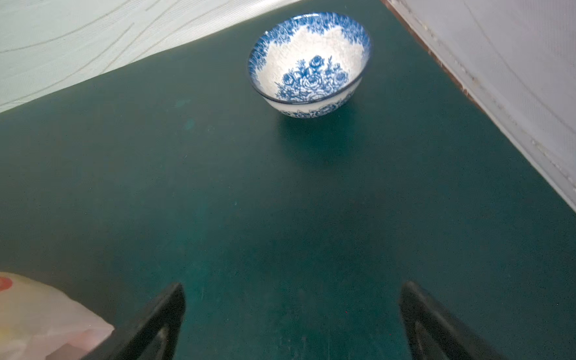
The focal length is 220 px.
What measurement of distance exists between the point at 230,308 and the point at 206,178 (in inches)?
4.88

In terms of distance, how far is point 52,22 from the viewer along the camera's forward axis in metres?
0.323

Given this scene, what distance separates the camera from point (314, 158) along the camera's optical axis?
0.739ft

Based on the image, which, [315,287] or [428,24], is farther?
[428,24]

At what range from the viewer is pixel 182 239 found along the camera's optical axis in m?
0.219

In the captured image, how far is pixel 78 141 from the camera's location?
31.7 centimetres

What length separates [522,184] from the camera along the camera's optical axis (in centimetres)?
17.8

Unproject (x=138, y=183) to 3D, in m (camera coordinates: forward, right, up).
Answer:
(0.260, -0.175, -0.003)

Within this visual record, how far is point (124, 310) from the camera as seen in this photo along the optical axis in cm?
20.2

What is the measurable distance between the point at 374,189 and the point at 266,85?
0.491 ft

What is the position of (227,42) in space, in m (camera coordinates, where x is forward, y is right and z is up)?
(0.344, -0.097, 0.208)

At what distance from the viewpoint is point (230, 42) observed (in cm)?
34.0

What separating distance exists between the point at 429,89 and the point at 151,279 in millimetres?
334

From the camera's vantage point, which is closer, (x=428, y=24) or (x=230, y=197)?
(x=230, y=197)

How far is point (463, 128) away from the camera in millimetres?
208

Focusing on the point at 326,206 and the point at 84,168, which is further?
the point at 84,168

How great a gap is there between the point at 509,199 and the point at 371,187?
106 mm
